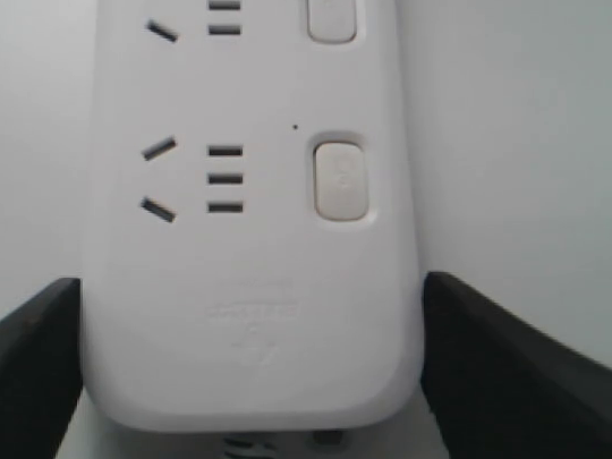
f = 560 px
If detections are sorted by top-left-origin y in ascending order, which comes first, the switch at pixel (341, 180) or the power strip? -> the switch
Scanning this photo from bottom to top, which do you reach first, the switch or the power strip? -> the power strip
